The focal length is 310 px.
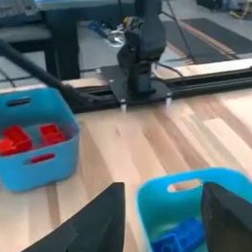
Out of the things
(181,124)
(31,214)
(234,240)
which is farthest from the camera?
(181,124)

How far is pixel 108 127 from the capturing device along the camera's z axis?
2.096ft

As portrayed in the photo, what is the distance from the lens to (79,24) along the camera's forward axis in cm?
101.2

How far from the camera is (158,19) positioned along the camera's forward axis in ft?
2.02

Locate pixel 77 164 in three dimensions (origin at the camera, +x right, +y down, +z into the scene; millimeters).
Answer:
(-81, 64, 513)

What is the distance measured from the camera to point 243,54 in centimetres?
342.8

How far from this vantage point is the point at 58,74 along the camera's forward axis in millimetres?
1083

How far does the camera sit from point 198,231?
38.1 cm

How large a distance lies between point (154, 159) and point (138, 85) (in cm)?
21.2

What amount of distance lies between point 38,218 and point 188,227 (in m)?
0.21

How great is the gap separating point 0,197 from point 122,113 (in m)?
0.31

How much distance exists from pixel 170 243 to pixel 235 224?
0.952 ft

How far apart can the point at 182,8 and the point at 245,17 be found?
1.05m

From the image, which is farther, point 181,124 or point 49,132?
point 181,124

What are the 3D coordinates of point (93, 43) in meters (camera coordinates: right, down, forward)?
(-0.379, -0.962, 3.703)

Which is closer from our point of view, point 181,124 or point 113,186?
point 113,186

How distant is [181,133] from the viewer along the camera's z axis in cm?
60.9

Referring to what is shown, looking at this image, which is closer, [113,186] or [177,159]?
[113,186]

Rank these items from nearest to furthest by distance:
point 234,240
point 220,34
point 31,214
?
point 234,240
point 31,214
point 220,34

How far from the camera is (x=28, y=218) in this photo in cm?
43.5

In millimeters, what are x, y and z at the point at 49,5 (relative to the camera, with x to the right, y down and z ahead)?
(-233, -368, 970)

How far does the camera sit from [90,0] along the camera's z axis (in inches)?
39.15

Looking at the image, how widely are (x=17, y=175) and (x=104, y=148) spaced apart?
0.565 feet
